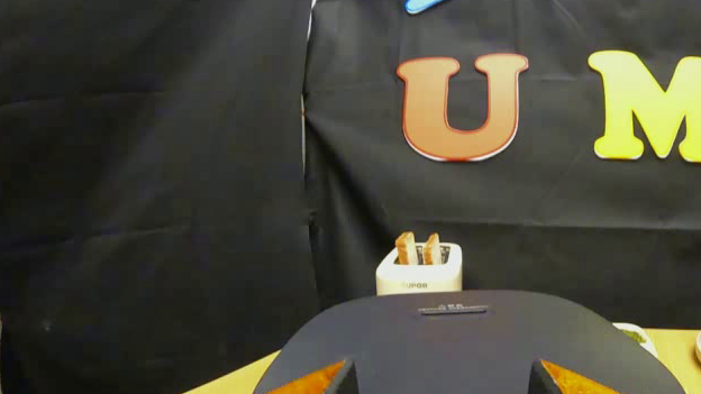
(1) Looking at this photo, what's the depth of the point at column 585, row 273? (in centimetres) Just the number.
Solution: 66.6
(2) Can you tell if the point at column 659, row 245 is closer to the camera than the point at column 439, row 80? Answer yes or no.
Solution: Yes
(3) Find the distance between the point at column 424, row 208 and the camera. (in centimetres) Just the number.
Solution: 85.5
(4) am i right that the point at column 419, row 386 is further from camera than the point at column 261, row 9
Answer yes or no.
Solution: No
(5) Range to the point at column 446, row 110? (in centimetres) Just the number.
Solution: 84.2
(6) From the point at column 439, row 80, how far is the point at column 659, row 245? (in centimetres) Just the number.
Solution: 71.0
